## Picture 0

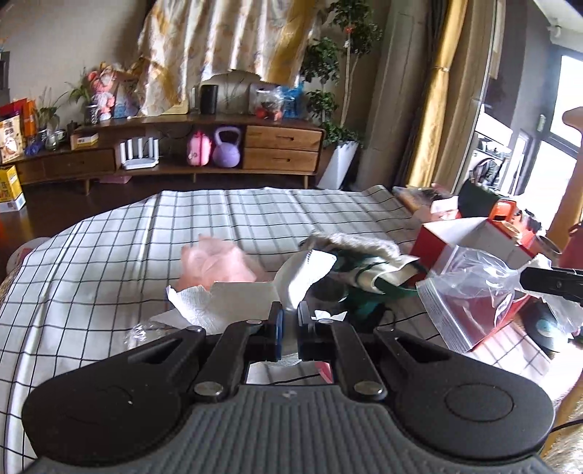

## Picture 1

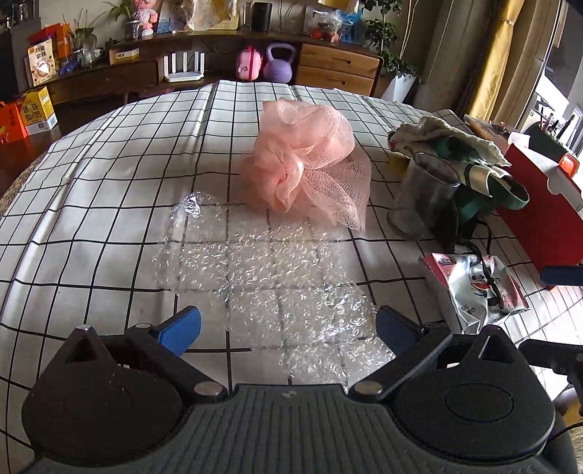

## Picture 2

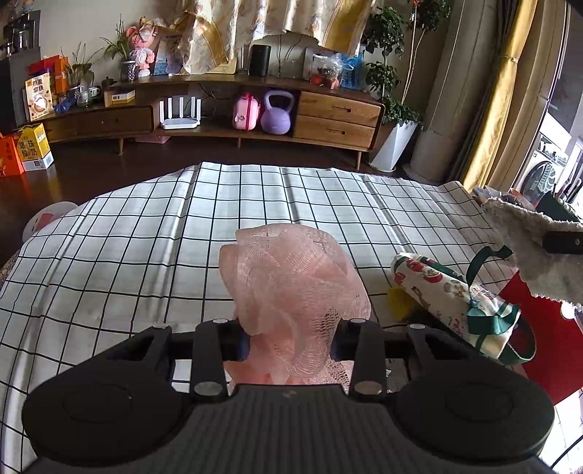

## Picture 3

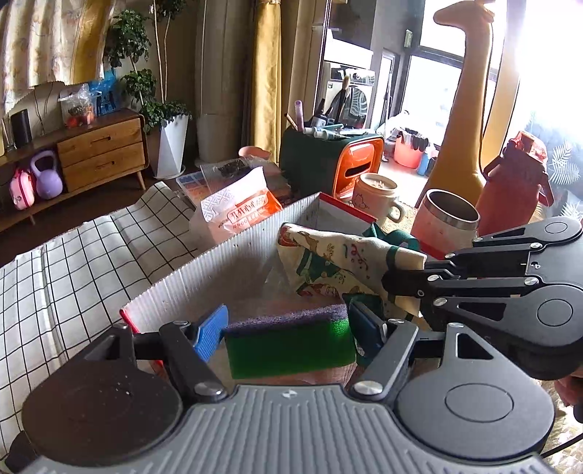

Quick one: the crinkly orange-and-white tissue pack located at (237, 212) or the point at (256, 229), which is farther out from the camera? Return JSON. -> {"result": "crinkly orange-and-white tissue pack located at (237, 212)"}
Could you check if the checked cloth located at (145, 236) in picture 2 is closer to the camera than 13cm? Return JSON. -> {"result": false}
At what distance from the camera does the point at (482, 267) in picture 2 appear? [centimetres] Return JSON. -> {"result_cm": 38.0}
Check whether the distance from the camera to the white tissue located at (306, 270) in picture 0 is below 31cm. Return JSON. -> {"result": true}
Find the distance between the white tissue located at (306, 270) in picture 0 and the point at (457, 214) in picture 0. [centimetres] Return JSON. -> {"result_cm": 60.1}
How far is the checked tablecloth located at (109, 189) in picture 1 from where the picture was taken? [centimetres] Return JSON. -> {"result_cm": 24.0}
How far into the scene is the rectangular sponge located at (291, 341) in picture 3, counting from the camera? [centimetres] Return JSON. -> {"result_cm": 12.1}
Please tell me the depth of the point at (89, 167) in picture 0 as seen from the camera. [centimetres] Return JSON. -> {"result_cm": 131.1}
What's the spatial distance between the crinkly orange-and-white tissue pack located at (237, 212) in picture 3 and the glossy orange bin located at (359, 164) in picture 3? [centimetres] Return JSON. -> {"result_cm": 26.5}
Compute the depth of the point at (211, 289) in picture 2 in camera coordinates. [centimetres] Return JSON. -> {"result_cm": 27.9}
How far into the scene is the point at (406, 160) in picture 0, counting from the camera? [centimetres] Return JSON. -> {"result_cm": 169.1}
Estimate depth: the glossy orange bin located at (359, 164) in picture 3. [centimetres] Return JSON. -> {"result_cm": 48.3}
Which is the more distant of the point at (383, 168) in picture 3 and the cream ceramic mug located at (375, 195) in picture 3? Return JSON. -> {"result": "point at (383, 168) in picture 3"}
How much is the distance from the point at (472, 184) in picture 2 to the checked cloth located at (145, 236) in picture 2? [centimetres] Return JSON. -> {"result_cm": 176.2}
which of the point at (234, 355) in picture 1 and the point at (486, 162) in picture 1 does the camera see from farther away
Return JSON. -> {"result": "point at (486, 162) in picture 1"}
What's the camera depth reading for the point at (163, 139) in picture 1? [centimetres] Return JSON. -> {"result_cm": 31.1}
